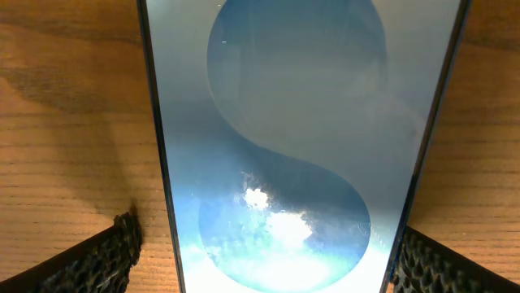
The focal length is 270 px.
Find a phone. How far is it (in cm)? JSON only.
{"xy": [298, 82], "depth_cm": 6.8}
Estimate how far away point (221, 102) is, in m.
0.070
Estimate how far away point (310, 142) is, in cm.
7.4
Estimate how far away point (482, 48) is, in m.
0.069
